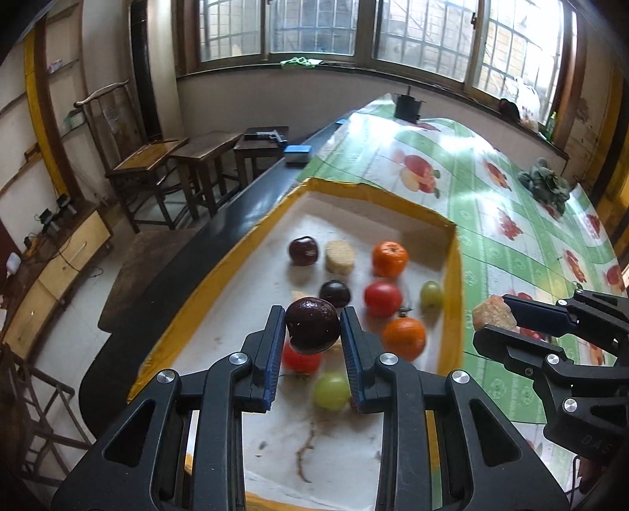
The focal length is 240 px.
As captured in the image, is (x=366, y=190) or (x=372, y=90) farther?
(x=372, y=90)

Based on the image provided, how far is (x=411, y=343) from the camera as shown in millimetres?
159

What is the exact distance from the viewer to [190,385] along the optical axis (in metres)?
0.066

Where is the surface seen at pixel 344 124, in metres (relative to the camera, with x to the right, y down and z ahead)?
(0.060, -0.237, 0.385)

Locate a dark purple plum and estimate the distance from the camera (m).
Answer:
(313,324), 0.111 m

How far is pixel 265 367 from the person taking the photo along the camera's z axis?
74mm

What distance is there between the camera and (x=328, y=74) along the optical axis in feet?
3.558

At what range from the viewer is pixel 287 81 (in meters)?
1.179

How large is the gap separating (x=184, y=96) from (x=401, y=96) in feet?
5.730

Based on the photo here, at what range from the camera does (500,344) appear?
0.290ft

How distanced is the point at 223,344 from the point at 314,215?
17.4 cm

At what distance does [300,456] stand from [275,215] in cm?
21.4

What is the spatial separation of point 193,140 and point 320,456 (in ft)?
5.053

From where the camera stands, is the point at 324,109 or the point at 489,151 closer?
the point at 489,151

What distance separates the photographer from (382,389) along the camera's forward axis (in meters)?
0.068

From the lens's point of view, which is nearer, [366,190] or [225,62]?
[366,190]

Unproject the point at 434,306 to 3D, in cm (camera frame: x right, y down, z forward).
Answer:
(11.5, 4.6, 20.1)

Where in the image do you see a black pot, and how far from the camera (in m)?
(407, 107), 0.434 m

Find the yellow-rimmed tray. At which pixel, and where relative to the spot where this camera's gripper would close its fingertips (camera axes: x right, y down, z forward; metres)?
(455,275), offset (0.134, -0.017, 0.066)

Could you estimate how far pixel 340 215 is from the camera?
28.7cm
